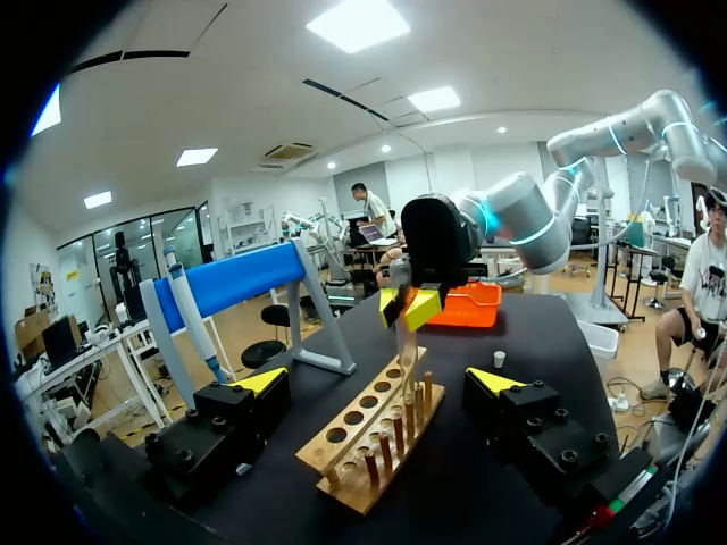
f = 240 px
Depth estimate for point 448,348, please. 19.4 inches
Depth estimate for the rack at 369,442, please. 10.7 inches
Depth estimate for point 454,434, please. 10.8 inches
